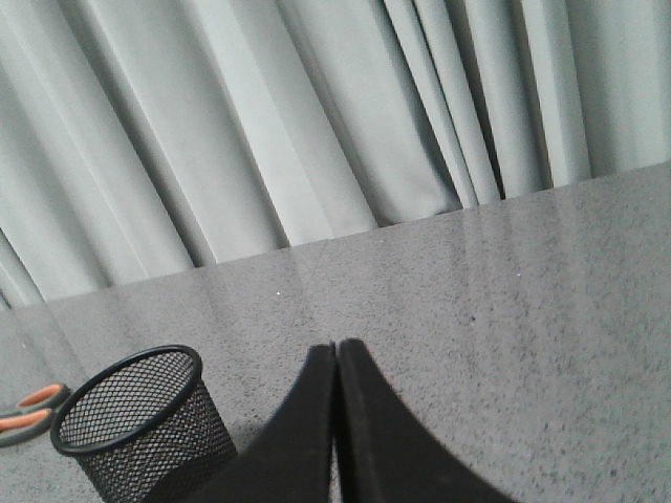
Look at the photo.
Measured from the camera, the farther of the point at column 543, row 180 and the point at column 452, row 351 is the point at column 543, row 180.
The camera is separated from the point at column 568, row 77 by 59.6 cm.
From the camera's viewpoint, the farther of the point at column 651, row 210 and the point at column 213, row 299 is the point at column 213, row 299.
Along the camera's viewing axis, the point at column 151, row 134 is 72.2 cm out.
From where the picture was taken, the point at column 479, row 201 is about 66.6 cm away.
